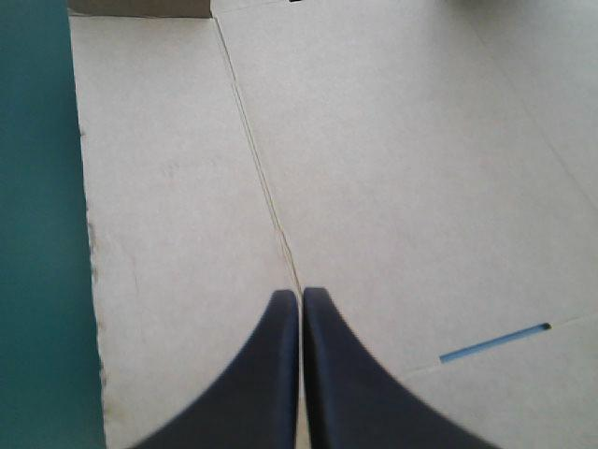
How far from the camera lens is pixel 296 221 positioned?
0.274 m

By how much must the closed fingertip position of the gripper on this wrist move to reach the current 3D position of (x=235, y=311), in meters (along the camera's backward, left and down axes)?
(-0.125, 0.033, 0.027)

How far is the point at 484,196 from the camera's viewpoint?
285 millimetres

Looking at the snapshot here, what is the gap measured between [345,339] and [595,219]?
0.255 meters

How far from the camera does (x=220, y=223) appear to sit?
0.270 m

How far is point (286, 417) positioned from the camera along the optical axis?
6.5cm

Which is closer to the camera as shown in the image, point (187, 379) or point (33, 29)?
point (187, 379)

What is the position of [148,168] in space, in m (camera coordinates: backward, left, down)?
(-0.285, 0.090, -0.020)

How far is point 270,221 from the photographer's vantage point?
27.3 cm

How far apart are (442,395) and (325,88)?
0.670 feet

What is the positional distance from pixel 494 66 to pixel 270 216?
0.200 metres

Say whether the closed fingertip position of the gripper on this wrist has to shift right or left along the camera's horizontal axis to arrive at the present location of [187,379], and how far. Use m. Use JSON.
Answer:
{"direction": "left", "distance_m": 0.055}

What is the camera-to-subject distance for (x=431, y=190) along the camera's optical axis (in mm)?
287

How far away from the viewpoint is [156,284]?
251 millimetres

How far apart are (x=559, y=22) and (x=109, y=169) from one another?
1.128ft

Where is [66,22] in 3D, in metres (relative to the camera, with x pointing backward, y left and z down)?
(-0.350, 0.171, -0.134)

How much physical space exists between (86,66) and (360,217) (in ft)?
0.707

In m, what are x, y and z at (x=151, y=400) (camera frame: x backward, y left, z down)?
(-0.225, 0.069, 0.096)

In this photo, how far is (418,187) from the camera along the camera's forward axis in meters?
0.287

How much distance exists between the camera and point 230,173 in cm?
28.7

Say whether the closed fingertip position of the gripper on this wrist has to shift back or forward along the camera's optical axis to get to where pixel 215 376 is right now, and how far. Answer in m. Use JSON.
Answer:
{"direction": "forward", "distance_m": 0.111}

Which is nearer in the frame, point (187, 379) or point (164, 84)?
point (187, 379)

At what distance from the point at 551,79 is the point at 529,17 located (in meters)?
0.063

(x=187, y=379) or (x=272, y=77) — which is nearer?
(x=187, y=379)

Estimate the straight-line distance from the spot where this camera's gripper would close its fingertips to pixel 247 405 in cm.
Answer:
5.2
